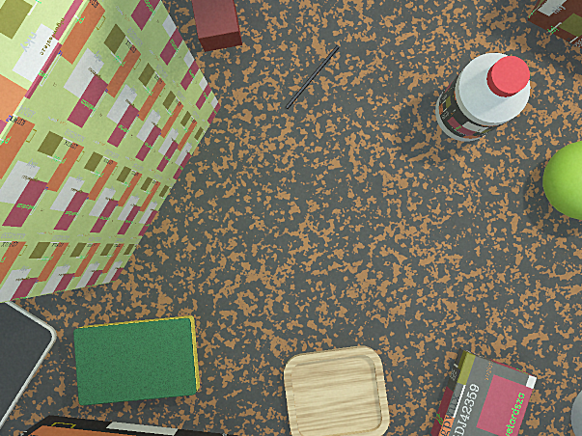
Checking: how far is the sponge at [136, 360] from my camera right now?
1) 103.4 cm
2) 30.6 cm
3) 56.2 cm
3
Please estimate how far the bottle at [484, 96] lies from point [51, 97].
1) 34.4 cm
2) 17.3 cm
1
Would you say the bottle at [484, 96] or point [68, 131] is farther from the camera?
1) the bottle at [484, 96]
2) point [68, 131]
1
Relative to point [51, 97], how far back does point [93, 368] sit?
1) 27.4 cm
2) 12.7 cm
1
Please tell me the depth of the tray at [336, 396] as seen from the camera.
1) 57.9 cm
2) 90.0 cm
1
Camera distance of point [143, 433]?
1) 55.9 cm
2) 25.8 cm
1
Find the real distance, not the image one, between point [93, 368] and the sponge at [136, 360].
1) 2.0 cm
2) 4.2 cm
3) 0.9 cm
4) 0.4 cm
2
